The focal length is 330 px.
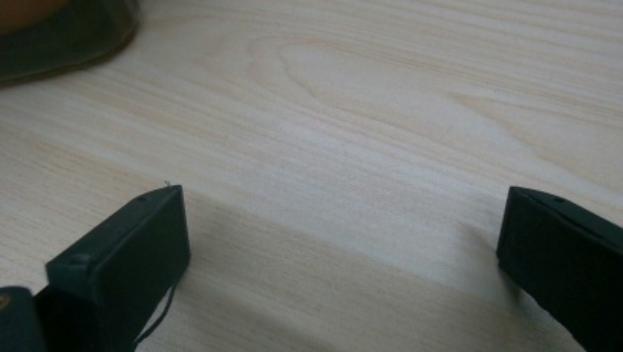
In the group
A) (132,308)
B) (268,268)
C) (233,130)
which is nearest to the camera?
(132,308)

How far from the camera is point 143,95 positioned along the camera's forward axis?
0.128 m

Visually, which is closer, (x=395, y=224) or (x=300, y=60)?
(x=395, y=224)

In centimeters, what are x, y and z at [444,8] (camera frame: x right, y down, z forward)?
(6.0, -7.6, 14.9)

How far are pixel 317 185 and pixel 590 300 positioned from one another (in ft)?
0.236

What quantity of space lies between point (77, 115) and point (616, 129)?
19.7 cm

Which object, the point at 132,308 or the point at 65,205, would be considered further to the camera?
the point at 65,205

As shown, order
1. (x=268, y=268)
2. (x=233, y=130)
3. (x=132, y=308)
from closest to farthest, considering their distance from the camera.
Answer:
(x=132, y=308) → (x=268, y=268) → (x=233, y=130)

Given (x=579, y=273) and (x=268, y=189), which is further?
(x=268, y=189)

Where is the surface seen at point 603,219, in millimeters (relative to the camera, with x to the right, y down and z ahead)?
(59, 9, 67)

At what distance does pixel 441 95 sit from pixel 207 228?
0.097 metres

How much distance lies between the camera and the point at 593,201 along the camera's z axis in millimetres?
106

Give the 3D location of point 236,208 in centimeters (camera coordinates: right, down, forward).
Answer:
(-2.4, 1.0, 10.6)

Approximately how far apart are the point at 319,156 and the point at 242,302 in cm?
5.2

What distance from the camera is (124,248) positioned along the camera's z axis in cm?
6.0

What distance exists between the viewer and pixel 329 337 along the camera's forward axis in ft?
0.290

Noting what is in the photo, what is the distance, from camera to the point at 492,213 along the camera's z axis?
10.4cm

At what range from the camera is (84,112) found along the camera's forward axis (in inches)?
4.90

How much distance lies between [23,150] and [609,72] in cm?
22.3

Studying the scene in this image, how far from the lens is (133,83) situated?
13.1 centimetres

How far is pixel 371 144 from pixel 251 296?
63 mm

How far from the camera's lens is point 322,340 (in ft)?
0.289

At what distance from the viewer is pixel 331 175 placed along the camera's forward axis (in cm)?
11.1
